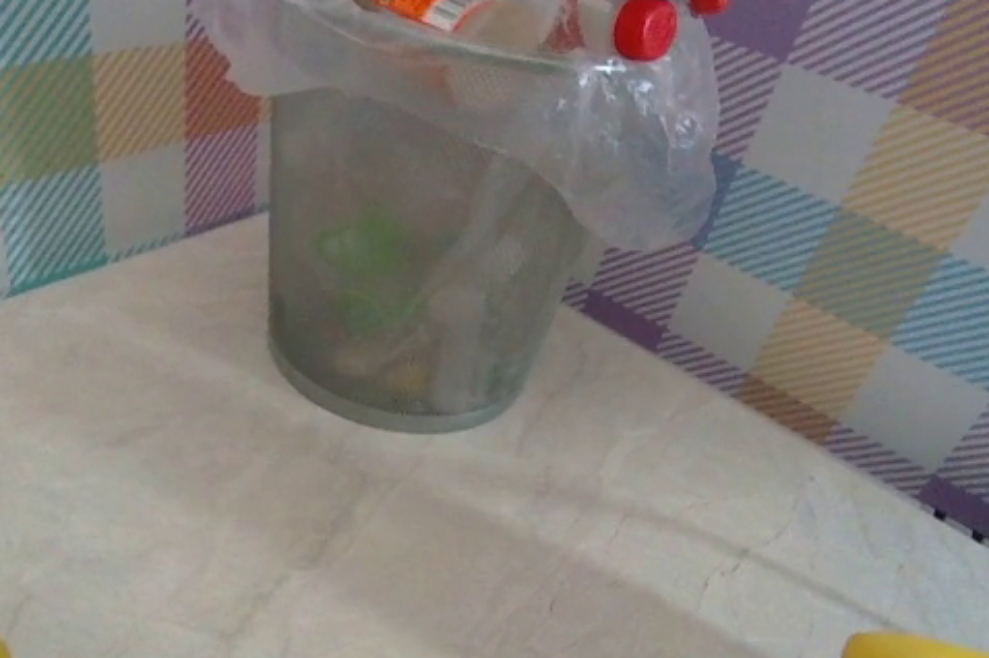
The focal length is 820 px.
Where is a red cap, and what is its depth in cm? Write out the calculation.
Position in the image: (648, 17)
Edges: (615, 26), (677, 26)
Size in pixels = 677 − 615 = 62 px
True size ≈ 3.4 cm
Depth = focal length × true size / size in pixels = 820 × 3.4 / 62 = 45.0 cm
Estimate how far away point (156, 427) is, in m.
0.55
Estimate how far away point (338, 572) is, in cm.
48.0
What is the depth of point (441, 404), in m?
0.58
